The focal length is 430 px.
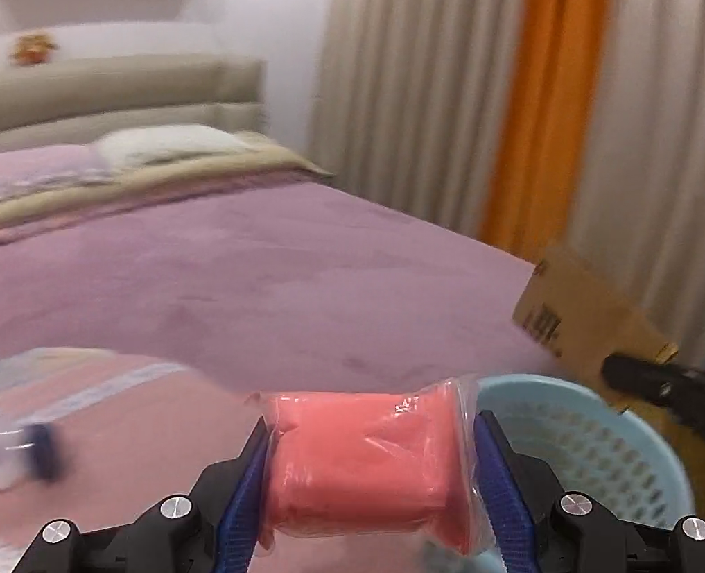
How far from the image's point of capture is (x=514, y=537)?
70 mm

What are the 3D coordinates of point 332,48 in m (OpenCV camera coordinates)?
(-0.145, -1.490, 2.371)

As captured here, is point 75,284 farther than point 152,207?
No

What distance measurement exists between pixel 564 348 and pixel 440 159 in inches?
77.62

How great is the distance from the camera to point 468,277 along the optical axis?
1109 mm

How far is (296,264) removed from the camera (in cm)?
106.8

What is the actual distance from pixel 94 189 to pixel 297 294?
0.946m

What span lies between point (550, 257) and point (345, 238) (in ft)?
3.586

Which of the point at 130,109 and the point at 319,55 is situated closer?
the point at 130,109

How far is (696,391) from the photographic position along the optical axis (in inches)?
4.16

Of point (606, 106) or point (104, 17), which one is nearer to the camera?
point (606, 106)

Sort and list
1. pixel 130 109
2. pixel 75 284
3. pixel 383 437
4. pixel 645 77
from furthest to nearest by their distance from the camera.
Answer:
pixel 130 109, pixel 645 77, pixel 75 284, pixel 383 437

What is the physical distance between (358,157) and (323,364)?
191.9cm

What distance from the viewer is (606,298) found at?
178mm

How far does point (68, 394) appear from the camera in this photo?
0.954 feet

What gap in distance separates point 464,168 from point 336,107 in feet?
3.247

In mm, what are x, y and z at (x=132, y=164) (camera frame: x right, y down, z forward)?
(-842, -476, 1428)

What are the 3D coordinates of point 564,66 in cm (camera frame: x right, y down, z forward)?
(86.1, -94.2, 145.3)

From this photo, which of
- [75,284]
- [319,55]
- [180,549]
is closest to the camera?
[180,549]

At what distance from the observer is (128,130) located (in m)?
1.555

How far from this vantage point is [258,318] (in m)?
0.811

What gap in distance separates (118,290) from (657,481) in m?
1.008

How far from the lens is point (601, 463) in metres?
0.394
